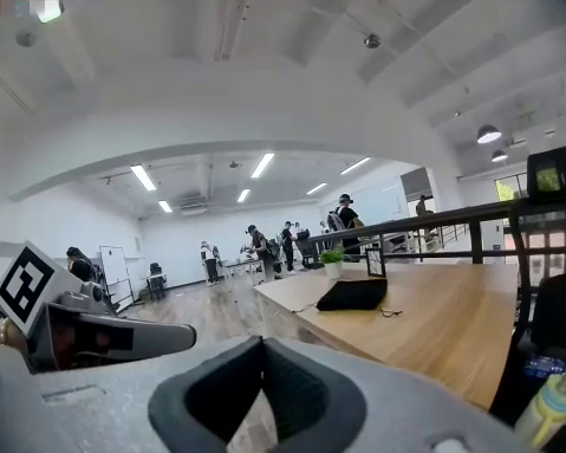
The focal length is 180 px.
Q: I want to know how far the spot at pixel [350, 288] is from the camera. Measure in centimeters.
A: 76.2 cm
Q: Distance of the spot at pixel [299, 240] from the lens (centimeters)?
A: 390.7 cm
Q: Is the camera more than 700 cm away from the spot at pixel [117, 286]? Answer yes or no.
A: No
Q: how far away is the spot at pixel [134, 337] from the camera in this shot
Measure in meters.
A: 0.092 m
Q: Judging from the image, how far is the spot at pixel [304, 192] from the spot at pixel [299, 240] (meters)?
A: 2.568 m
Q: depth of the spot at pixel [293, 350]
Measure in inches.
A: 3.2 in
